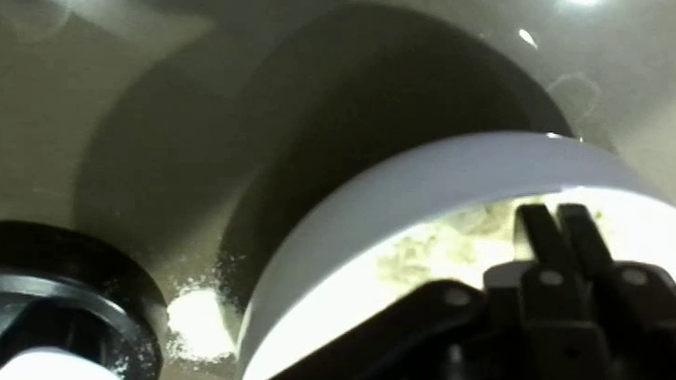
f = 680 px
How far from the camera would you say the powder at [441, 251] is?
A. 63 millimetres B. 105 millimetres C. 37 millimetres D. 176 millimetres
-> D
From the viewpoint of this shot, is the spot at [94, 243] under 500 millimetres away?
A. Yes B. No
-> A
Straight-line distance, the spot at [428, 122] to the spot at [94, 243]?
A. 32 millimetres B. 75 millimetres C. 116 millimetres D. 49 millimetres
-> C
Check which of the spot at [512, 287] and the spot at [422, 226] is farther from the camera.
A. the spot at [422, 226] B. the spot at [512, 287]
-> A
